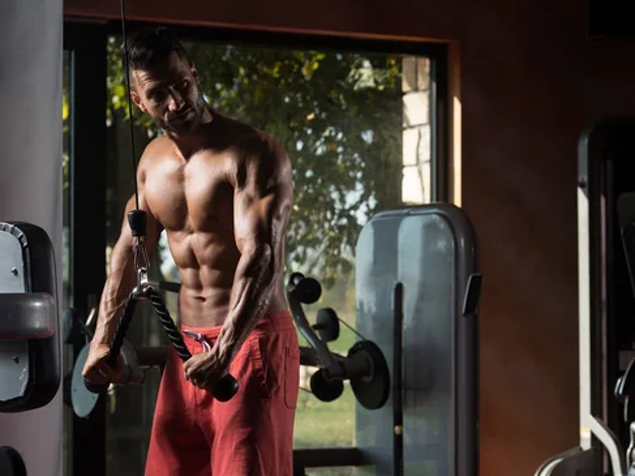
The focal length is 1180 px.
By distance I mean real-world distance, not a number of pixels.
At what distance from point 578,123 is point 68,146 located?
7.52 ft

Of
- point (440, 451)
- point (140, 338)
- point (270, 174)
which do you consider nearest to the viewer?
point (270, 174)

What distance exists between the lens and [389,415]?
4210 mm

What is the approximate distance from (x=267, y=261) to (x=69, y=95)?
1.79m

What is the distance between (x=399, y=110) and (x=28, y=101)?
160 inches

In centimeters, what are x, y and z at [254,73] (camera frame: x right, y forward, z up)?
(-26, 492, 68)

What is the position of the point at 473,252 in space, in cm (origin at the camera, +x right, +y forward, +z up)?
(53, 397, -5)

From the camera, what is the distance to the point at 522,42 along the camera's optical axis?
17.3 feet

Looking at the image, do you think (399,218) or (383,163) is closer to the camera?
(399,218)

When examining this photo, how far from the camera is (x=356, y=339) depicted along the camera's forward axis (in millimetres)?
4980

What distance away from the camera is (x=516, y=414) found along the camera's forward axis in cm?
521

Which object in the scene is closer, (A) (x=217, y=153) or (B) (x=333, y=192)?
(A) (x=217, y=153)

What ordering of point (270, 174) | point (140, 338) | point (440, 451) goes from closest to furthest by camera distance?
point (270, 174), point (440, 451), point (140, 338)

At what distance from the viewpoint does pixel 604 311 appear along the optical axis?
498cm

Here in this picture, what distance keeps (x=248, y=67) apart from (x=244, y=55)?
51mm

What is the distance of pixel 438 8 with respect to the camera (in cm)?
509

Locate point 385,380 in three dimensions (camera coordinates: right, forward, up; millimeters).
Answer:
(238, 4140, -498)

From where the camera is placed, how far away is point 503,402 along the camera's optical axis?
518 cm

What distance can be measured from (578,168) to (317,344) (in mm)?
1821

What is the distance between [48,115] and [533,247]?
4.27 metres

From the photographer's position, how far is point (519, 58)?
207 inches

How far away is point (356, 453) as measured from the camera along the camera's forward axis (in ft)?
14.7

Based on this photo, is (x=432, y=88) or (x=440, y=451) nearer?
(x=440, y=451)
